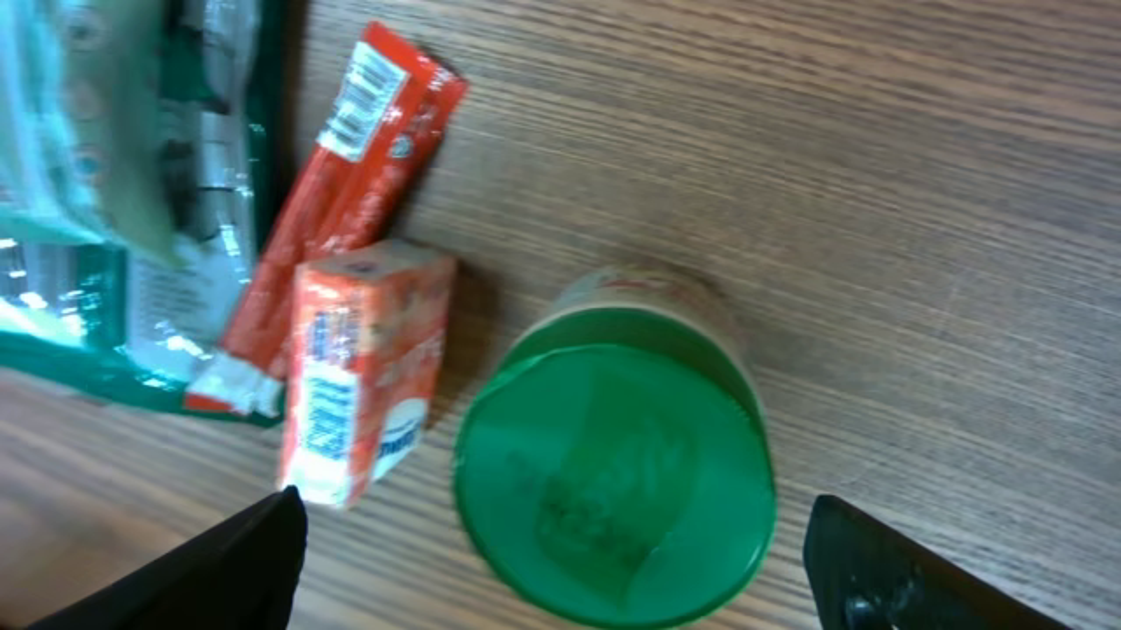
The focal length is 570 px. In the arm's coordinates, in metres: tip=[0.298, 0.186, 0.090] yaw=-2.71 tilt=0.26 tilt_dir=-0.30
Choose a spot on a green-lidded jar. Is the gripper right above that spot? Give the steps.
Green-lidded jar: at (617, 480)
Where the gripper would land: (571, 470)
Offset right in the picture ≈ 0.009 m
Offset up in the picture ≈ -0.001 m
Picture right, in the arm's axes = (cos(yaw), sin(yaw)) = (cos(-2.71), sin(-2.71)) = (-0.908, -0.418)
Picture up, in the arm's axes = (-sin(yaw), cos(yaw)) = (0.418, -0.908)
Move = offset right × picture right + offset up × picture up = 0.009 × (-0.908, -0.418) + (-0.001) × (0.418, -0.908) = (-0.009, -0.003) m
Target = tip + move = (0.298, 0.186) + (-0.009, -0.003) = (0.289, 0.183) m
Distance to move = √((-0.009)² + (-0.003)²) = 0.009 m
Lined up (within 0.02 m)? 0.009 < 0.02, so yes
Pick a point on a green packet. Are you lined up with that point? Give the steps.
Green packet: at (111, 315)
Where the gripper would land: (571, 470)
Offset right in the picture ≈ -0.196 m
Offset up in the picture ≈ 0.001 m
Picture right, in the arm's axes = (cos(yaw), sin(yaw)) = (cos(-2.71), sin(-2.71)) = (-0.908, -0.418)
Picture up, in the arm's axes = (-sin(yaw), cos(yaw)) = (0.418, -0.908)
Move = offset right × picture right + offset up × picture up = -0.196 × (-0.908, -0.418) + 0.001 × (0.418, -0.908) = (0.178, 0.081) m
Target = tip + move = (0.298, 0.186) + (0.178, 0.081) = (0.476, 0.267) m
Distance to move = √(0.178² + 0.081²) = 0.196 m
Lined up (within 0.02 m)? 0.196 ≥ 0.02, so no
